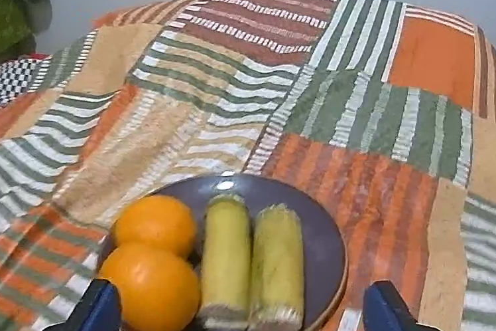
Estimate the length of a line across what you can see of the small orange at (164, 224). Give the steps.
Actual size ~ 6.1 cm
Edge pixels: (119, 216), (196, 230)
Size in the image = sqrt((196 - 119)**2 + (230 - 216)**2) = 78 px
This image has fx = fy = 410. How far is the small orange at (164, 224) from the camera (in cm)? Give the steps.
Depth = focal length * actual size / size in the image = 410 * 6.1 / 78 = 32.1 cm
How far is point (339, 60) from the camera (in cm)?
49.4
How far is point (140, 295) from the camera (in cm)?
23.2
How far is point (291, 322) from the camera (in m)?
0.240
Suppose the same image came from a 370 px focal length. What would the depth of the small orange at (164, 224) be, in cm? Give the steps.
Depth = focal length * actual size / size in the image = 370 * 6.1 / 78 = 28.9 cm
